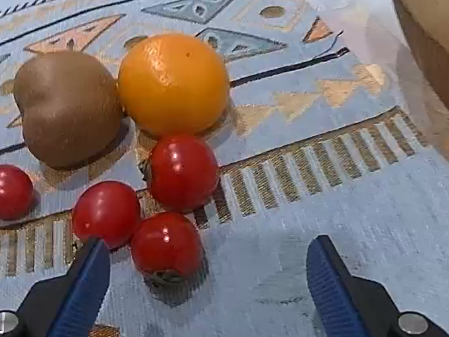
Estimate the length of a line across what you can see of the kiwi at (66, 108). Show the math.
Physical span ≈ 5.2 cm
Edge pixels: (20, 119), (119, 96)
Apparent span = √((119 − 20)² + (119 − 96)²) = 102 px
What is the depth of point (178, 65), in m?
0.194
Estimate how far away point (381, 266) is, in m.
0.150
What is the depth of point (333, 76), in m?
0.230
